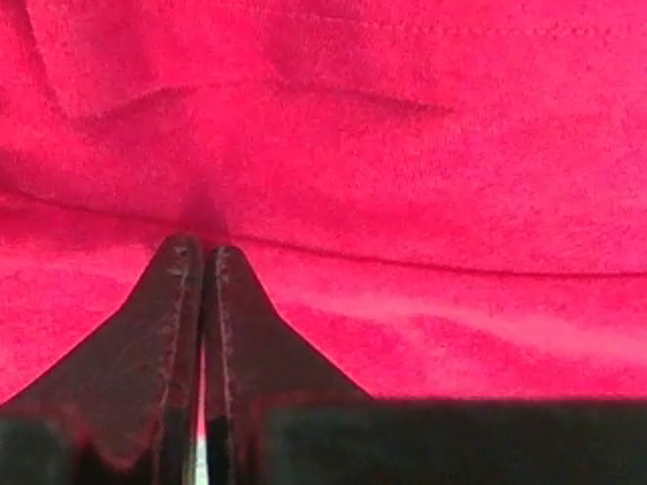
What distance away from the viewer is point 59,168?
14.4cm

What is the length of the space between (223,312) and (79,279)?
0.193 ft

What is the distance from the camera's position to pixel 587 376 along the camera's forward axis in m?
0.185

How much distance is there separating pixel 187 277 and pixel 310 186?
0.113 ft

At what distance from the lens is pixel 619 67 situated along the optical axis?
139mm

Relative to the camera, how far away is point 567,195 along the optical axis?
0.518ft

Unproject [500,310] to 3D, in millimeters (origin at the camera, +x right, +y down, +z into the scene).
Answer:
(32, 12, 169)

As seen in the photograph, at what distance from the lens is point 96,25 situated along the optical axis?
0.124 meters

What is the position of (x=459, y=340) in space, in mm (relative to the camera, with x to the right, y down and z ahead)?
(26, 19, 177)

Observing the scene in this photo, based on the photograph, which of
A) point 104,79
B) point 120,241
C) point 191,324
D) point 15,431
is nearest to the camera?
point 15,431

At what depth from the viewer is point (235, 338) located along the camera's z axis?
3.95 inches

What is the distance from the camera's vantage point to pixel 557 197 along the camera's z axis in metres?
0.158

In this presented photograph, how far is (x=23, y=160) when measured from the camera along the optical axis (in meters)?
0.142

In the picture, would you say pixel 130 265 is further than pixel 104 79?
Yes

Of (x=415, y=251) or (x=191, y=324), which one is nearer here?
(x=191, y=324)

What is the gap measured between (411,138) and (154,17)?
47 millimetres

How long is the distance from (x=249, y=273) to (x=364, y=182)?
33 millimetres

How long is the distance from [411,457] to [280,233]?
0.121 m

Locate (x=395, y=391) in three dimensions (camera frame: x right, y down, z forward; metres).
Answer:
(0.014, 0.030, 0.185)

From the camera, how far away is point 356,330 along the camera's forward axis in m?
0.173

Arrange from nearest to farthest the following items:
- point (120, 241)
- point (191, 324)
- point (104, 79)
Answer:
point (191, 324), point (104, 79), point (120, 241)

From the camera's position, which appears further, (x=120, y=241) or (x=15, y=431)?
(x=120, y=241)

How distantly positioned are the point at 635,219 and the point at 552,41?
0.043m
